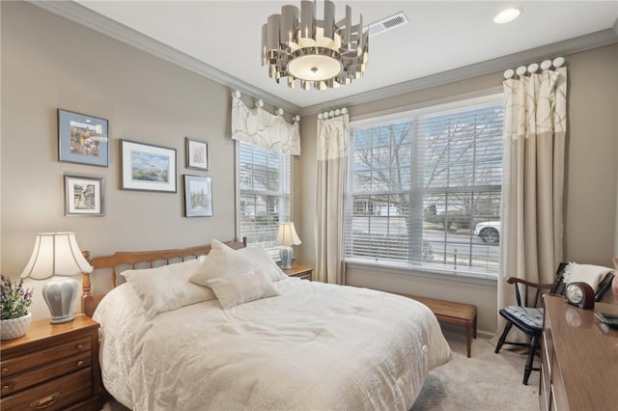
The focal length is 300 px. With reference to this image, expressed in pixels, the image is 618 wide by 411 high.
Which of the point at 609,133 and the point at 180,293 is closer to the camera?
the point at 180,293

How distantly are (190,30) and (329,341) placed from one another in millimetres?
2632

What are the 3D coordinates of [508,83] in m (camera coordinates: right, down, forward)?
(1.97, -1.21, 2.96)

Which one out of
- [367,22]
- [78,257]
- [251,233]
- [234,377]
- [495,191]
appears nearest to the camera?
[234,377]

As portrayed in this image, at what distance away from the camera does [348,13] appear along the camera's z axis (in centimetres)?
166

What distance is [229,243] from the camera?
3348mm

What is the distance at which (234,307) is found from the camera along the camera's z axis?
2.20 metres

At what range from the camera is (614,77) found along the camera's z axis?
2.58 meters

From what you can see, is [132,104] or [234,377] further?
[132,104]

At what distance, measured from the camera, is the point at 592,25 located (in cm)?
247

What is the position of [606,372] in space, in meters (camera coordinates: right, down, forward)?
(0.98, 0.55, 0.99)

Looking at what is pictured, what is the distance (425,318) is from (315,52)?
6.31 feet

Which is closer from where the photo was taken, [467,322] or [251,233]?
[467,322]

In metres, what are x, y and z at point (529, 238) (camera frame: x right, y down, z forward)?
(2.09, 0.32, 2.85)

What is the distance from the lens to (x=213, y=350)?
154 cm

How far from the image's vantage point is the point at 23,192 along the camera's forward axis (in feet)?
6.68

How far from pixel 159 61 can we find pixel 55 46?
2.61ft

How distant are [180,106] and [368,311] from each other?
8.45ft

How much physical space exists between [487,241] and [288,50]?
2822 millimetres

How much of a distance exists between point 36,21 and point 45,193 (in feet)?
3.94

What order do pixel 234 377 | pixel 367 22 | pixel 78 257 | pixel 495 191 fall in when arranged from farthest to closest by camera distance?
1. pixel 495 191
2. pixel 367 22
3. pixel 78 257
4. pixel 234 377

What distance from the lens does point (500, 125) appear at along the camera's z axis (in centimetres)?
316

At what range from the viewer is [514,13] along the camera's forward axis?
229cm
